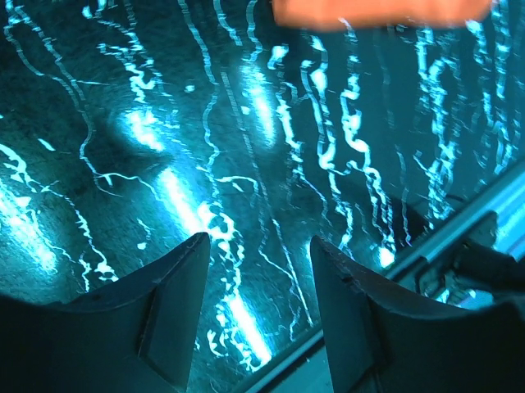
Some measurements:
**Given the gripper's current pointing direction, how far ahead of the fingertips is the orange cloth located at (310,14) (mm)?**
195 mm

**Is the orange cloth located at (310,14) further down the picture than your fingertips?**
No

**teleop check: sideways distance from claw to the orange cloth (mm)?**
Right: 38 mm

